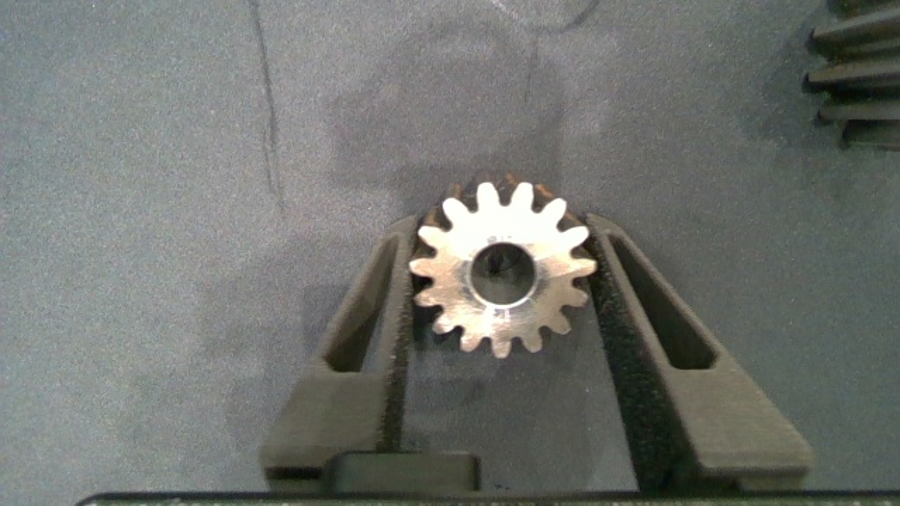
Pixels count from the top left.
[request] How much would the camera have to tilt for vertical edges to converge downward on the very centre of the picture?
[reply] About 16 deg.
